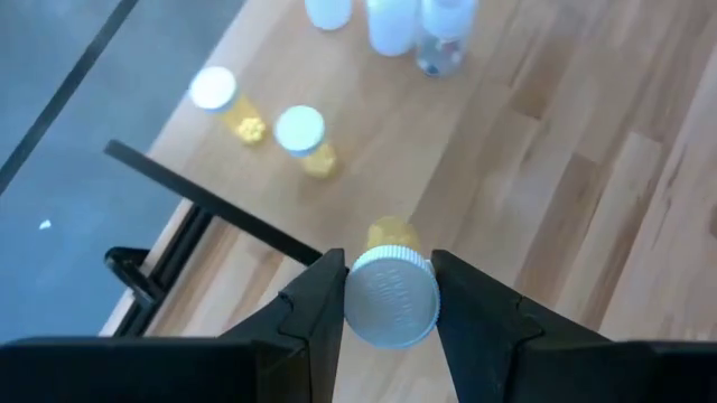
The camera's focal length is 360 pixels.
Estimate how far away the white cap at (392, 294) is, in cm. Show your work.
Physical size ~ 2.6 cm
Edges: (392, 245), (392, 347)
Apparent size = 347 - 245 = 102 px
Depth = focal length * physical size / apparent size = 360 * 2.6 / 102 = 9.2 cm
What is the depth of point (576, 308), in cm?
35.4
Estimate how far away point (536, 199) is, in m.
0.380
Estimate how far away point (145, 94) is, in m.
1.441
